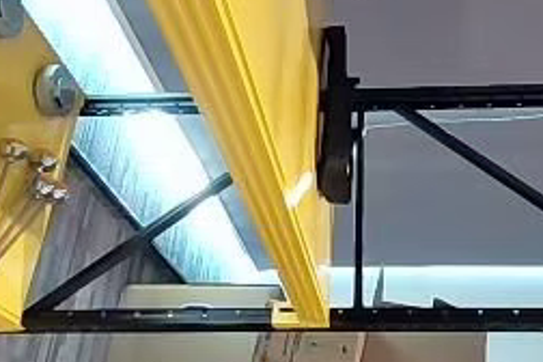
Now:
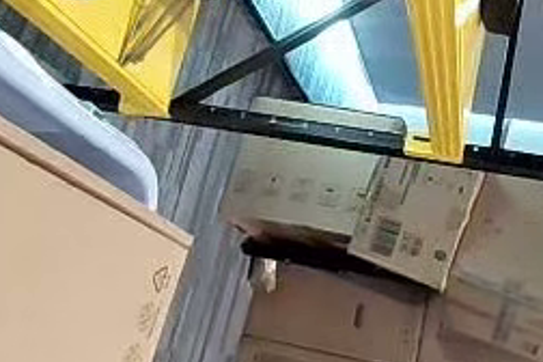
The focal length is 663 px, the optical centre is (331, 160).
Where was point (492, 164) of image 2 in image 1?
[359, 324]
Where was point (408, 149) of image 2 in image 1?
[276, 322]
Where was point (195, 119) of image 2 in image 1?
[51, 327]
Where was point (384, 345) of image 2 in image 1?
out of view
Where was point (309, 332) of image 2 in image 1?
out of view
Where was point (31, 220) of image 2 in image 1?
out of view
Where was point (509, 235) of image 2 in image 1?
out of view
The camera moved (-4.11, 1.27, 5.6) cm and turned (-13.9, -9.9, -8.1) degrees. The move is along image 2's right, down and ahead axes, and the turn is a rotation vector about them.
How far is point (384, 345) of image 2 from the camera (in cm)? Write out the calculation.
Match in image 1: out of view, so can't triangulate
Estimated depth ≈ 198.2 cm
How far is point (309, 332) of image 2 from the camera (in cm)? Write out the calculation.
Match in image 1: out of view, so can't triangulate
Estimated depth ≈ 203.5 cm
